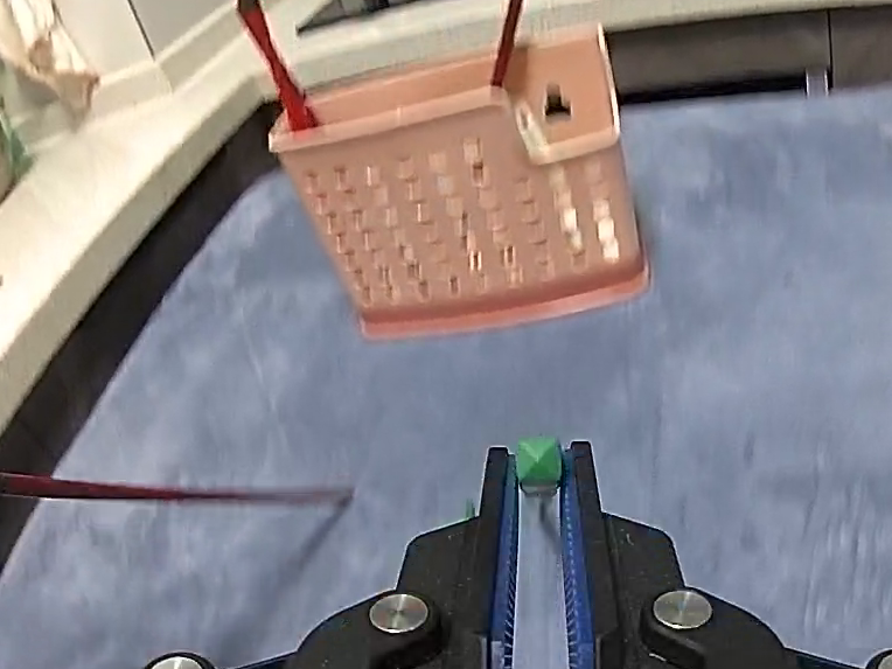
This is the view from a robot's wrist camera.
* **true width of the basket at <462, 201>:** 7.0 in
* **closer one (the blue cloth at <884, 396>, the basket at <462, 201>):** the blue cloth
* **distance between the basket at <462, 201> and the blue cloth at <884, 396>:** 9.5 in
